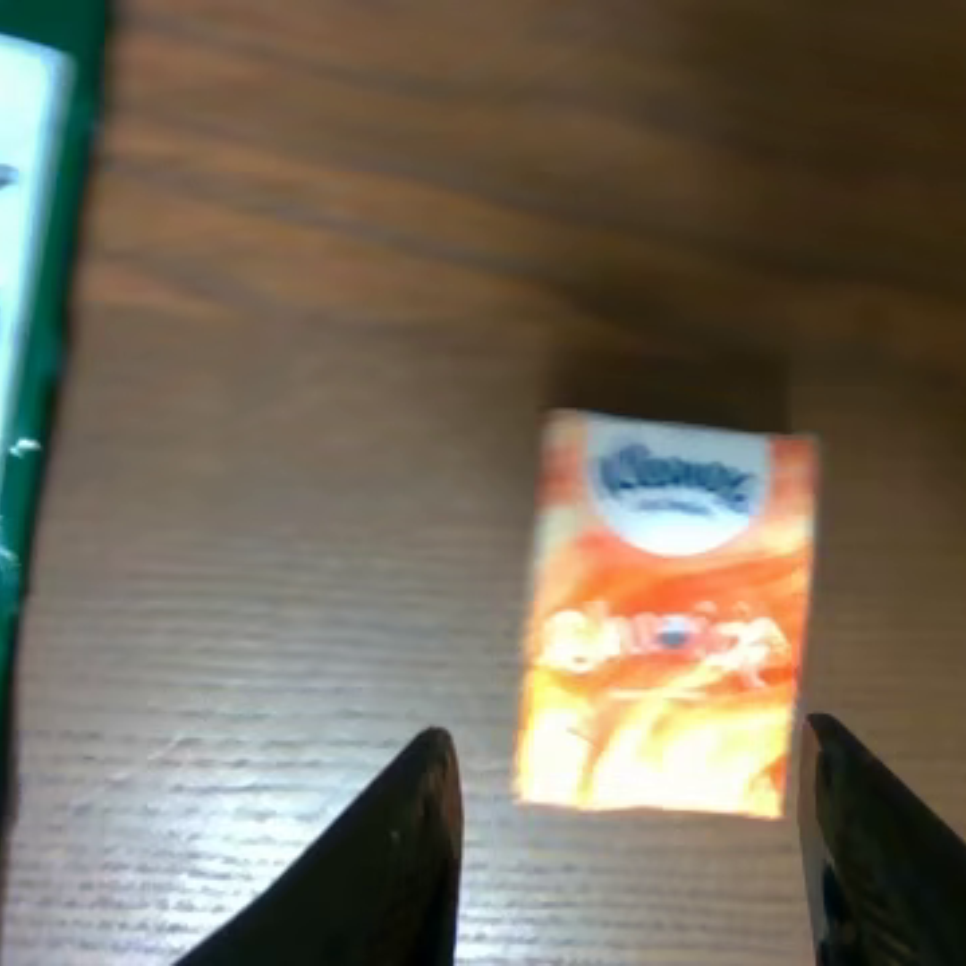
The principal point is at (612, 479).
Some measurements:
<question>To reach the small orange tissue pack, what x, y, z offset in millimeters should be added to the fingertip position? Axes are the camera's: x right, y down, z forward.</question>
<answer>(12, -30, 56)</answer>
